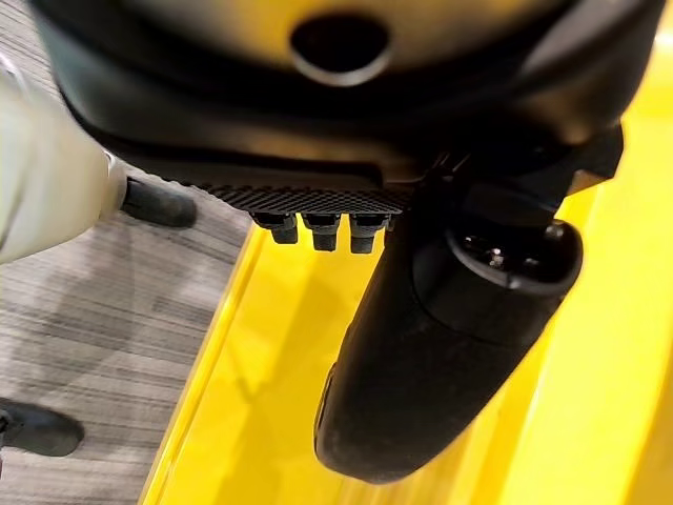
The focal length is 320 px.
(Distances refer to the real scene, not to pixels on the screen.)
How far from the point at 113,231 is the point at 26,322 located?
18.0cm

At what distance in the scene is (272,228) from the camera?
0.139m

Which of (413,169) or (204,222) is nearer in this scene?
(413,169)

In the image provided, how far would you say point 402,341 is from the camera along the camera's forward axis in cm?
7.3

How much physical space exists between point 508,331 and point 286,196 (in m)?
0.064

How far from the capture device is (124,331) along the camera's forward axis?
0.540 meters

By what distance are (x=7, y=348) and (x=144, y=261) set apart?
0.222 m

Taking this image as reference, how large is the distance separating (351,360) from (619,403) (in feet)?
0.474

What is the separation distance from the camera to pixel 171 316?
22.57 inches

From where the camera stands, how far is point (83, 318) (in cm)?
51.1

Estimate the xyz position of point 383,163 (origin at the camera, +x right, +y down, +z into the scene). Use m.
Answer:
(0.006, -0.020, 0.064)

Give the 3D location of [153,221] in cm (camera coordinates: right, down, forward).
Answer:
(-34.3, -7.5, 54.2)

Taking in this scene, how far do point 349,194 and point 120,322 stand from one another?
0.611 metres

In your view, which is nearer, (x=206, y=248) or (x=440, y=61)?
(x=440, y=61)

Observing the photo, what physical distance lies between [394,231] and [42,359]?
662 mm

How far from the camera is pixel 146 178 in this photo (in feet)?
1.757

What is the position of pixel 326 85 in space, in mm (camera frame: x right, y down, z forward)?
(-4, -28, 50)

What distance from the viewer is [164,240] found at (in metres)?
0.560

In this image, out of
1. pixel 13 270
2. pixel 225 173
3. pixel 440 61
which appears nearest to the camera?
pixel 440 61

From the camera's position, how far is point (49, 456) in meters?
0.496

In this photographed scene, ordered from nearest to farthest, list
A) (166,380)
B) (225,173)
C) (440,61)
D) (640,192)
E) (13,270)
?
(440,61), (225,173), (640,192), (13,270), (166,380)

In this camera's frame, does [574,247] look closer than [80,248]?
Yes

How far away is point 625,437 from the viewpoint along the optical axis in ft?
0.505
